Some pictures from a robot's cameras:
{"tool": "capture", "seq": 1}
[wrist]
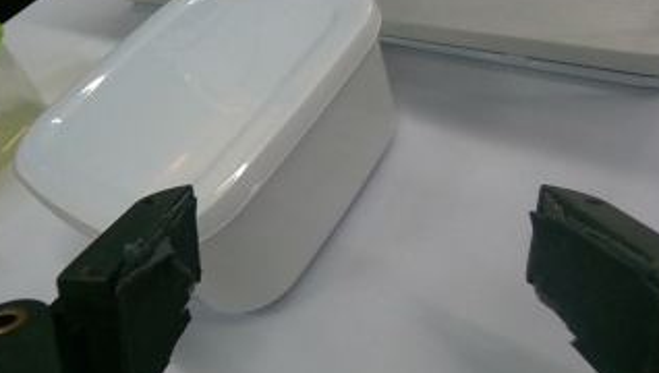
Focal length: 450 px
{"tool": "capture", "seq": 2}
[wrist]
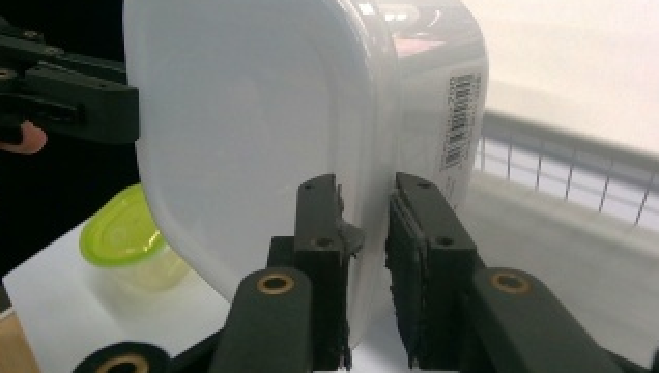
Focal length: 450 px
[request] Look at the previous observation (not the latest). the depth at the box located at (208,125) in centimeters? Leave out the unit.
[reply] 14.7
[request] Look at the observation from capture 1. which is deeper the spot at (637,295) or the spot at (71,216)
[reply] spot at (71,216)
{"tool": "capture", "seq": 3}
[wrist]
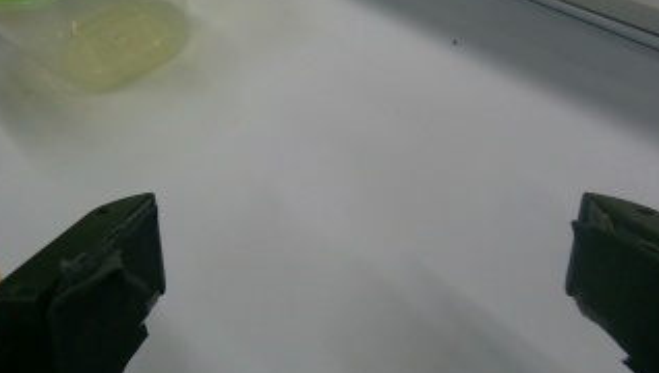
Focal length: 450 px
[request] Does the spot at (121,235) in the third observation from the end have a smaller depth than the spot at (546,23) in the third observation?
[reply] yes
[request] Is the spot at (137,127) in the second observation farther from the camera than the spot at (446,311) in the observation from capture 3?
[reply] yes
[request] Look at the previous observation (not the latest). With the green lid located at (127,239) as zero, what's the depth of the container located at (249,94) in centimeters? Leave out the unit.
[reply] -25.8
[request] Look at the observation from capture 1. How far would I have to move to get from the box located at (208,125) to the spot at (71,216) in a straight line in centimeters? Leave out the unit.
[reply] 5.0
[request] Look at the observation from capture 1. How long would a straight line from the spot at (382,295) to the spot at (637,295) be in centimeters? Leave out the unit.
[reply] 9.9
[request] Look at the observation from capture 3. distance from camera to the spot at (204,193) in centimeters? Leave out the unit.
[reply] 17.3
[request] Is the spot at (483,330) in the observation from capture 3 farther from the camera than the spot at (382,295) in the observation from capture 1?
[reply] no
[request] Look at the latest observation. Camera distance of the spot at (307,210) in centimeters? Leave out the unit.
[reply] 16.3
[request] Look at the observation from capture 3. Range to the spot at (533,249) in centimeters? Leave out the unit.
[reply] 14.4
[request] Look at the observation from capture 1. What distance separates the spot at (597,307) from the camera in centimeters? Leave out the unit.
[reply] 7.5
